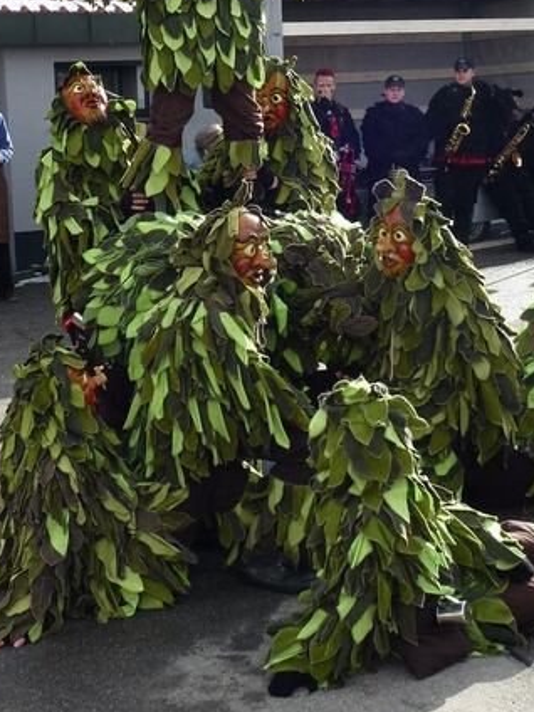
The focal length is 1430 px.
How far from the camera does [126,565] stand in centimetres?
552

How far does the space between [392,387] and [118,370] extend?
3.76 ft

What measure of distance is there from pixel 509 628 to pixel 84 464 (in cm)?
166

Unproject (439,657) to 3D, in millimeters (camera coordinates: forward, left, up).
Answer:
(4911, -582, -1020)

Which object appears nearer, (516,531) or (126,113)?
(516,531)

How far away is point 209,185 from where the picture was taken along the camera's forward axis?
6637mm

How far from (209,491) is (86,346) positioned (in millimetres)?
808

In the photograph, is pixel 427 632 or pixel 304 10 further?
pixel 304 10

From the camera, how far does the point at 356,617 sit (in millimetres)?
4825

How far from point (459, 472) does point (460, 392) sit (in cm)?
41

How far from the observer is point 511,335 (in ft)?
20.3

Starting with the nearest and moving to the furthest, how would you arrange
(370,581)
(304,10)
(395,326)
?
(370,581)
(395,326)
(304,10)

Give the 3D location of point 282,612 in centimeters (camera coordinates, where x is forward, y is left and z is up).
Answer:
(556, -6, -98)

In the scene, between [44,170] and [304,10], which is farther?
[304,10]

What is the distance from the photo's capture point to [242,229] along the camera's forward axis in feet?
17.7

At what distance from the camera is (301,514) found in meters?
5.50

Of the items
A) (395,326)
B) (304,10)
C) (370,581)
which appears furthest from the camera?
(304,10)

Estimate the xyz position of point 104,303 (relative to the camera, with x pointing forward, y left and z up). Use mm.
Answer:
(5854, 664, 217)

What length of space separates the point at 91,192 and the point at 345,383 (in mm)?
2132

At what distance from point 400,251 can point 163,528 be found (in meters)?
1.47

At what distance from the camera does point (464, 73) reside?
599 inches

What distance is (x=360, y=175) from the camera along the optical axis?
1498 centimetres

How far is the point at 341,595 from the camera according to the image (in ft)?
15.9
